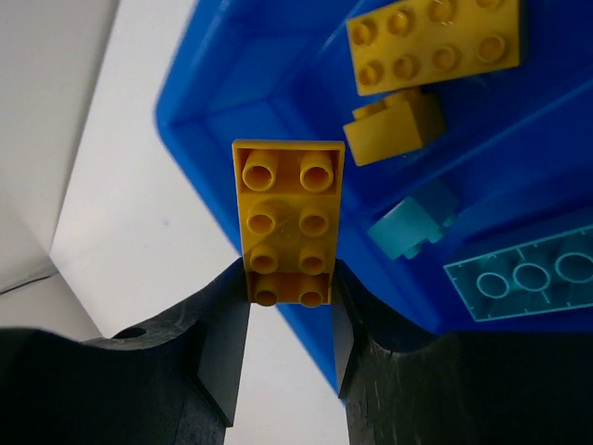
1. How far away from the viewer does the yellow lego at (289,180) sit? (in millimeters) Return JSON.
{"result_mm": 112}
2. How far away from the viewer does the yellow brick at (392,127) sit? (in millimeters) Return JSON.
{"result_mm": 147}
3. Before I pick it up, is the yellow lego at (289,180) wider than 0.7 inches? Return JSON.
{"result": true}
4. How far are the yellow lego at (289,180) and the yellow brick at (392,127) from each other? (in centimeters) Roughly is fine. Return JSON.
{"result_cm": 6}
